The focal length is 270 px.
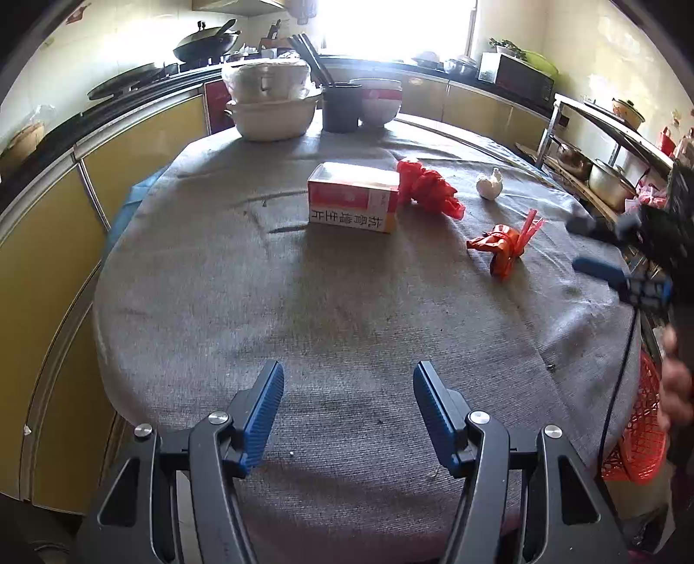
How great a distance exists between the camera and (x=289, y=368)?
161 mm

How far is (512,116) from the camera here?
109.2 centimetres

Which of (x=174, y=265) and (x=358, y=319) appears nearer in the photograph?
(x=358, y=319)

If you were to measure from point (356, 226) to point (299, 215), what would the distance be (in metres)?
0.061

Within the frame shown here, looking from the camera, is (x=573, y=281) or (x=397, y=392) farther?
(x=573, y=281)

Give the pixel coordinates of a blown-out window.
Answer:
(389, 26)

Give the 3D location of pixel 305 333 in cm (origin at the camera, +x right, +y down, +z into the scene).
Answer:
(-2.8, 2.4, 17.8)

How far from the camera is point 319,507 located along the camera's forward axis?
109 mm

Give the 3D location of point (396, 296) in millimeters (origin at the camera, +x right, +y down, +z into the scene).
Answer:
(38, -1, 203)

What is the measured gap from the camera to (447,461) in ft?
0.219

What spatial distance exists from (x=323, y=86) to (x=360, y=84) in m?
0.080

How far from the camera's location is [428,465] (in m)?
0.126

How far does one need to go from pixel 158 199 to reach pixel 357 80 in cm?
44.2

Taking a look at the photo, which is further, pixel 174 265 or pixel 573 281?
pixel 573 281

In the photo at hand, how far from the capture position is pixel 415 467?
12.6 cm

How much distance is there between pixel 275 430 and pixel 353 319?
0.093m

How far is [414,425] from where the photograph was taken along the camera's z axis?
5.59 inches

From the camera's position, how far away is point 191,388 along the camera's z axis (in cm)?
14.5
